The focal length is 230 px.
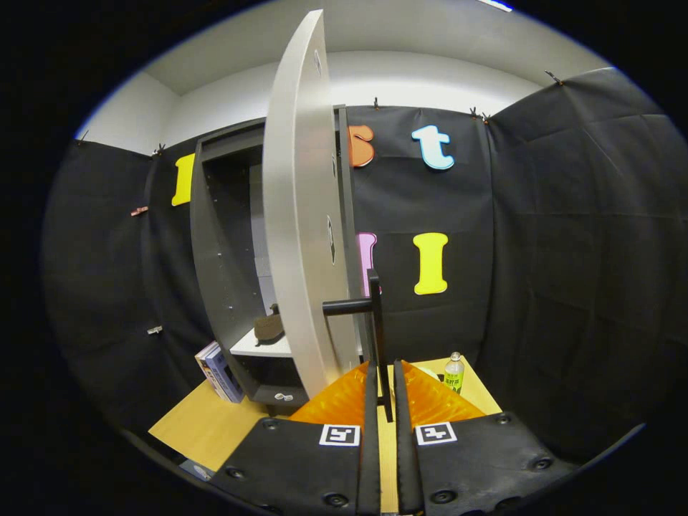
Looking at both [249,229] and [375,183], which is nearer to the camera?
[249,229]

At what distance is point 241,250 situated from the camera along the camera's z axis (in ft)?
0.736

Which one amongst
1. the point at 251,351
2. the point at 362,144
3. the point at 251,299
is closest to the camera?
the point at 251,351

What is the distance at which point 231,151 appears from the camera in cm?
16.7

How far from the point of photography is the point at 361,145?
0.386 m

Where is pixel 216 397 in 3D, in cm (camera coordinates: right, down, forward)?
(-18.4, 20.5, 22.4)

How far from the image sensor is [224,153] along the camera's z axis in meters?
0.167

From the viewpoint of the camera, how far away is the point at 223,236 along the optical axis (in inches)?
7.77

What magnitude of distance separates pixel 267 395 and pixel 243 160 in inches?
10.50

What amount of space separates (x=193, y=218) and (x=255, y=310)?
126mm

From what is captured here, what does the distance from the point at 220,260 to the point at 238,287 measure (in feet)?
0.123

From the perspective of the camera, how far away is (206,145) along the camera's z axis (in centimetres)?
16.4

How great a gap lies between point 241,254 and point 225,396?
0.203 m

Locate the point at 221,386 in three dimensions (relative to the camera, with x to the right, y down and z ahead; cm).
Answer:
(-15.5, 16.8, 21.0)

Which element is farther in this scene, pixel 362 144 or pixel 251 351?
pixel 362 144

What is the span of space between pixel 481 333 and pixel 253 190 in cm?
52.9

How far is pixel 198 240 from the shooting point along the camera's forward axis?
16.4 centimetres

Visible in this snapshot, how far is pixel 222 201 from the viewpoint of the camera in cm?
19.7

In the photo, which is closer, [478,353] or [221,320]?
[221,320]

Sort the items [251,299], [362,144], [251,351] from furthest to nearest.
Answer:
[362,144], [251,299], [251,351]

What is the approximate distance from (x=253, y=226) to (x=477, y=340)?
50.8 cm

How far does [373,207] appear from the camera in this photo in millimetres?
401

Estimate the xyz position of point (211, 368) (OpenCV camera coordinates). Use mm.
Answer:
(-155, 135, 203)
